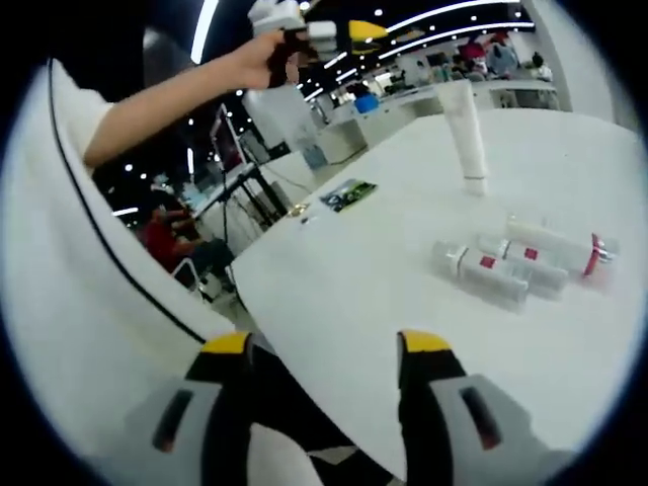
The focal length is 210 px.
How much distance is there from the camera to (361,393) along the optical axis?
6.18 inches

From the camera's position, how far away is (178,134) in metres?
3.459

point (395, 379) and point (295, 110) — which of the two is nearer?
point (395, 379)

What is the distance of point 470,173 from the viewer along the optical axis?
0.266 metres

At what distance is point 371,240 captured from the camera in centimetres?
33.8

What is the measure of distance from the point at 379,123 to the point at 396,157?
2.446 metres

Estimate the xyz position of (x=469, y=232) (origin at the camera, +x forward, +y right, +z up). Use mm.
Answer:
(239, 194, 12)

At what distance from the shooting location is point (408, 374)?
7.3 centimetres

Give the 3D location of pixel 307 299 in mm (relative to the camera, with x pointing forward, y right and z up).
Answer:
(301, -27, -85)

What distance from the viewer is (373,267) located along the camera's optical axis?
11.29 inches

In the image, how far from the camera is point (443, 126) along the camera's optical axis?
25.92 inches

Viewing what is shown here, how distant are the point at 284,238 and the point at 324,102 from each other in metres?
5.647

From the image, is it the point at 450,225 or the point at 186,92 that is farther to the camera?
the point at 450,225

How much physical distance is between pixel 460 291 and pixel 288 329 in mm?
221

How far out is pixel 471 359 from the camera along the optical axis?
0.128 m

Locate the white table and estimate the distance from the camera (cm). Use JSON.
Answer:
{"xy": [354, 273], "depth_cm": 29.5}

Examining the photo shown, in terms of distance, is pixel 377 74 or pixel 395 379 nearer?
pixel 395 379

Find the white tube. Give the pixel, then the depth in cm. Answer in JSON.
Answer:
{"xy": [467, 132], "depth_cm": 22.5}

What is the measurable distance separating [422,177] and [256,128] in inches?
214.95
